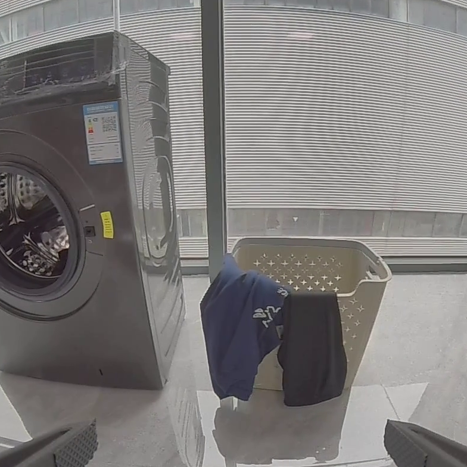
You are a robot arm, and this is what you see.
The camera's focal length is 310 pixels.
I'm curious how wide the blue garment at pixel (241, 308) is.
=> 0.179 meters wide.
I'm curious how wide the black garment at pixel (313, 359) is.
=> 0.144 meters wide.
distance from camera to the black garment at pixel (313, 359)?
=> Around 0.660 meters.
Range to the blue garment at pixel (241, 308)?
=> 0.633 meters, roughly.
